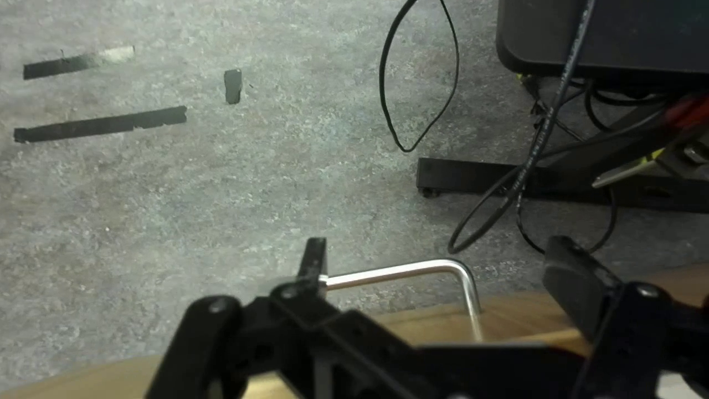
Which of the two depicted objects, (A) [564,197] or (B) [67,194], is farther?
(B) [67,194]

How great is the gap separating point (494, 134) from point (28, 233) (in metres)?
1.174

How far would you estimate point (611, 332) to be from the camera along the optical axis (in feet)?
0.300

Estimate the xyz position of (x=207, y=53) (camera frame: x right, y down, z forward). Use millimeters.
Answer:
(-385, -382, 1058)

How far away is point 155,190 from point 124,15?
1.654ft

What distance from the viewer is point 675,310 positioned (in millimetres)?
113

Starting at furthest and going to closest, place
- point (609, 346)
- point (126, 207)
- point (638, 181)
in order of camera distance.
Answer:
1. point (126, 207)
2. point (638, 181)
3. point (609, 346)

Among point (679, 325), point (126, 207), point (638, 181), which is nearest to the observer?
point (679, 325)

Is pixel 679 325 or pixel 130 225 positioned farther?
pixel 130 225

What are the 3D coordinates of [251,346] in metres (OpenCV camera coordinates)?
(-0.029, 0.040, 0.112)

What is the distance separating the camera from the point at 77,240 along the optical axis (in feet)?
3.305

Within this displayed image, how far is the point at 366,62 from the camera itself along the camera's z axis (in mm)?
1014

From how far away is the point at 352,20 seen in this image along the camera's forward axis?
1040 mm

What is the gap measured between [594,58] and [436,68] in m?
0.822

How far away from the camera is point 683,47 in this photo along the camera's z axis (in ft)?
0.691

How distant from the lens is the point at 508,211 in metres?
0.936

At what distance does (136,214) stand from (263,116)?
39.4cm

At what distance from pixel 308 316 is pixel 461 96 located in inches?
37.44

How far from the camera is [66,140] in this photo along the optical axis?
1057mm

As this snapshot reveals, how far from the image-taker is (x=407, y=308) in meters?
0.925

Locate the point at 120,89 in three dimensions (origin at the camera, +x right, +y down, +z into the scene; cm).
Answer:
(-61.7, -29.0, 106.5)

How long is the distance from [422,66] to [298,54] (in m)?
0.316

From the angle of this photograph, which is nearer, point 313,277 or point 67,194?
point 313,277
